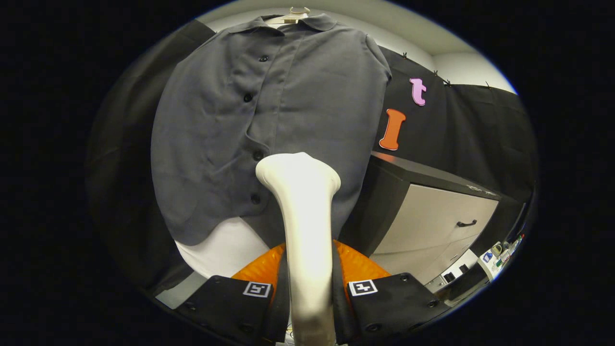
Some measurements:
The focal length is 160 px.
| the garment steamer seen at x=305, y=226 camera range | 11.3 centimeters. |
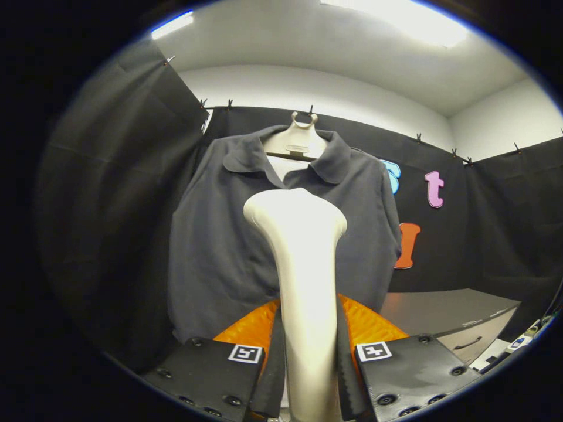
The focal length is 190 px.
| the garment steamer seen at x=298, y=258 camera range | 11.6 centimeters. |
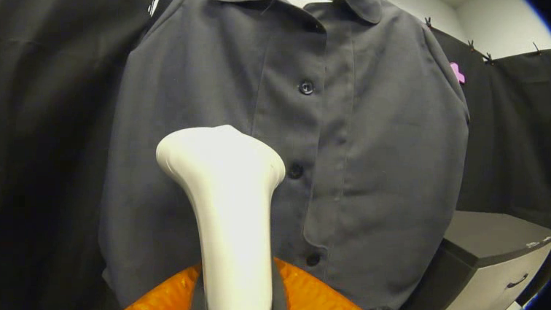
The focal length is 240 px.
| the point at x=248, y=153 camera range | 14.1 centimeters. |
